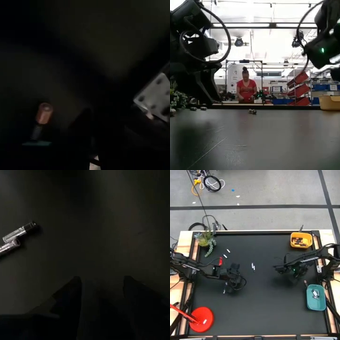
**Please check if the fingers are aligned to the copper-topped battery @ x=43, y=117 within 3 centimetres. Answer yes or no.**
no

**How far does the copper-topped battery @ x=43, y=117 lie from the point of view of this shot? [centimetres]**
15.1 centimetres, roughly.

